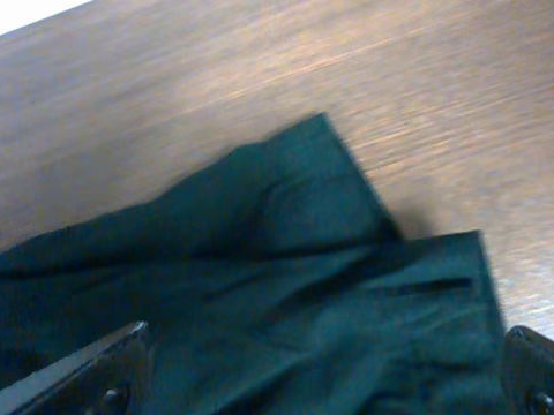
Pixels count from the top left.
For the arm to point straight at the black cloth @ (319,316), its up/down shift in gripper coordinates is 9.1 cm down.
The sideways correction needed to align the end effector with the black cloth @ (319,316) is 0.6 cm left.
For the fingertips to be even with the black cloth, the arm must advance 11.5 cm.
